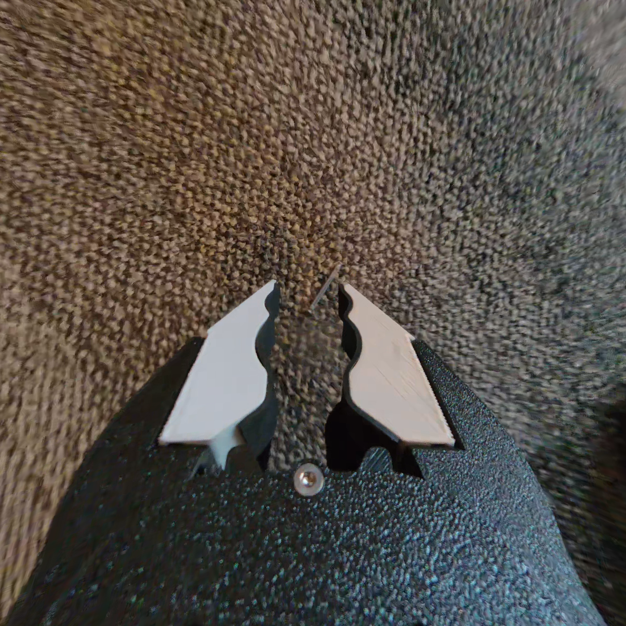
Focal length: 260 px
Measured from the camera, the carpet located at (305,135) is 187 mm away.
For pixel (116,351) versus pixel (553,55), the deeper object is pixel (553,55).
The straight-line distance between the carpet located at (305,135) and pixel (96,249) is 161 mm.
